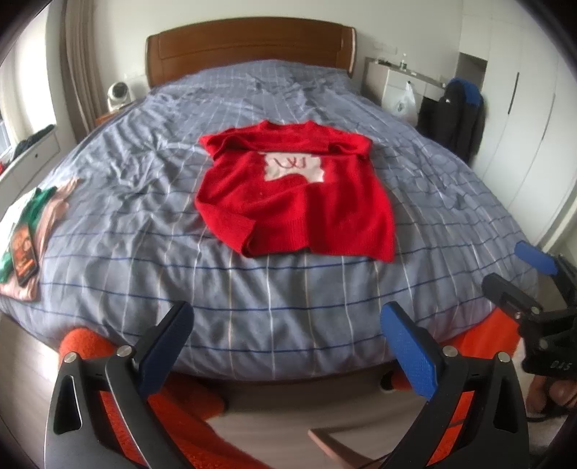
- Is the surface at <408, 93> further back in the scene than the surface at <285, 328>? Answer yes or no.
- Yes.
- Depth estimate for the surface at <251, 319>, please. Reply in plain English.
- It's roughly 23.9 cm from the lens.
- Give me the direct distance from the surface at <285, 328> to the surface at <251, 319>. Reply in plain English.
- ~4.0 cm
